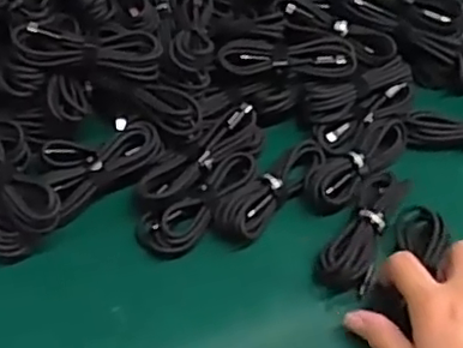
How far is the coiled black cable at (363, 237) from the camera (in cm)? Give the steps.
Edge pixels: (391, 172), (332, 290)
Physical span: about 9.4 cm
Apparent span = sqrt((391 - 332)^2 + (290 - 172)^2) = 132 px
Focal length: about 710 px
Distance = focal length * physical span / apparent span = 710 * 9.4 / 132 = 50.6 cm
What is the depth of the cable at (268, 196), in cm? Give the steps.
Edge pixels: (312, 139), (224, 236)
Physical span: about 9.8 cm
Apparent span = sqrt((312 - 224)^2 + (236 - 139)^2) = 131 px
Distance = focal length * physical span / apparent span = 710 * 9.8 / 131 = 53.1 cm
